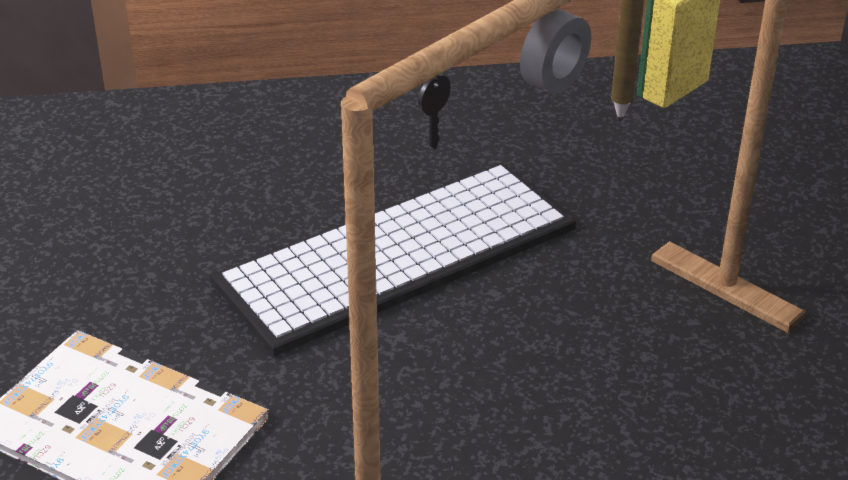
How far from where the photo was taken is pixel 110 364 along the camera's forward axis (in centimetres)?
129.6

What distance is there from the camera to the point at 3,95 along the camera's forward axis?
2.114 metres

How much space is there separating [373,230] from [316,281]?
19.61 inches

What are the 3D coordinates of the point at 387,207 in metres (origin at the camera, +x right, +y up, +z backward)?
(-0.038, 0.034, -1.485)

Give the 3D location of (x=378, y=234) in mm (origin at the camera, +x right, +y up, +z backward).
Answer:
(-47, 6, -1443)

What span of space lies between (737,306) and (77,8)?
1119 millimetres

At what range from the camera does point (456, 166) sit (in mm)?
1569

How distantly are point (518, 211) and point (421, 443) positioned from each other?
333 mm

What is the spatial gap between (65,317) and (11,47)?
2.718ft

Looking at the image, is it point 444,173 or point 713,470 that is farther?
point 444,173

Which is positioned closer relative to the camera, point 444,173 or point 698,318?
point 698,318

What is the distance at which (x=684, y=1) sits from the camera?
3.554 feet

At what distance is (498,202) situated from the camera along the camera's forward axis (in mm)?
1488

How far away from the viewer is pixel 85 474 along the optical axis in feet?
3.902

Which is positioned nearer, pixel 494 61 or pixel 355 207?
pixel 355 207

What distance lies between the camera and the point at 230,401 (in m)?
1.259

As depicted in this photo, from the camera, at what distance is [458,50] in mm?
878
